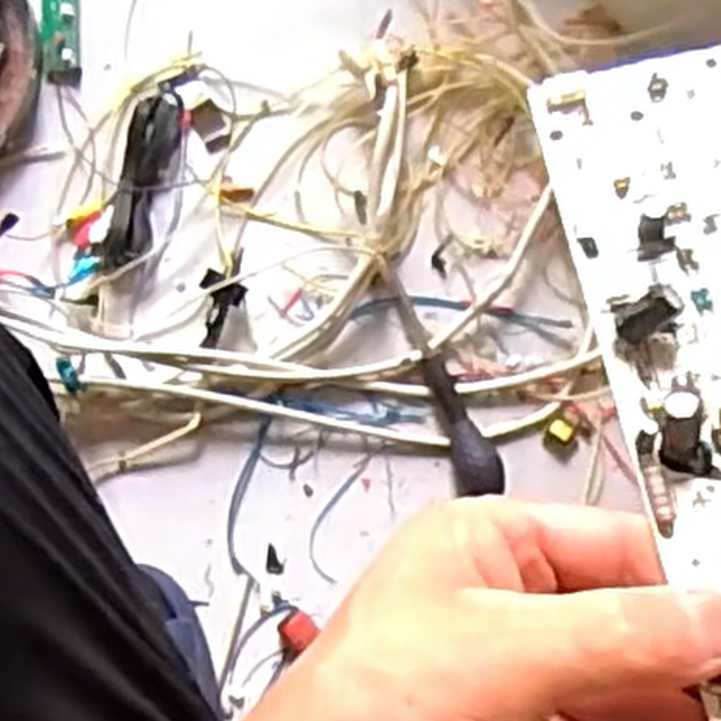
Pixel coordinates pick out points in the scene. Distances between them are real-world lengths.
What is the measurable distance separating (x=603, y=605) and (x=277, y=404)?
486 mm

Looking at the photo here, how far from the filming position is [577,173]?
333 mm

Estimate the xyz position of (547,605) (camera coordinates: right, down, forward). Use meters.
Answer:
(0.043, 0.056, 0.256)

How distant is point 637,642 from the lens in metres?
0.253

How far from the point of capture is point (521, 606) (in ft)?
0.839

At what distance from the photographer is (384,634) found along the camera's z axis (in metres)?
0.258

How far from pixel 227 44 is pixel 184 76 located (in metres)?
0.038

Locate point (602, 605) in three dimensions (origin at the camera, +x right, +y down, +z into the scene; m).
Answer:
(0.055, 0.056, 0.256)

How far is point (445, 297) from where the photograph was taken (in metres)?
0.745

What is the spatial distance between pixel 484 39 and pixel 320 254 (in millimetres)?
186

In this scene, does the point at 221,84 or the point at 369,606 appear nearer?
the point at 369,606

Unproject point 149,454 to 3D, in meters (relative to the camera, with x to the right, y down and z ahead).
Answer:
(-0.140, 0.063, 0.722)

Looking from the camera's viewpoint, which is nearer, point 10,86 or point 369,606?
point 369,606

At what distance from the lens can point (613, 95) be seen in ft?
1.118

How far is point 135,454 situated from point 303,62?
29.1cm

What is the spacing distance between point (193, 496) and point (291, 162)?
0.777 feet

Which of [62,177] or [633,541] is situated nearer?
[633,541]

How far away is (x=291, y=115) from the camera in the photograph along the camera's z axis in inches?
29.31

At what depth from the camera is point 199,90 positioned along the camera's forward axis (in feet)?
2.429

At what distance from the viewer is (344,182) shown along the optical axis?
0.740 metres

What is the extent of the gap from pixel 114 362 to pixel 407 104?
26.4cm
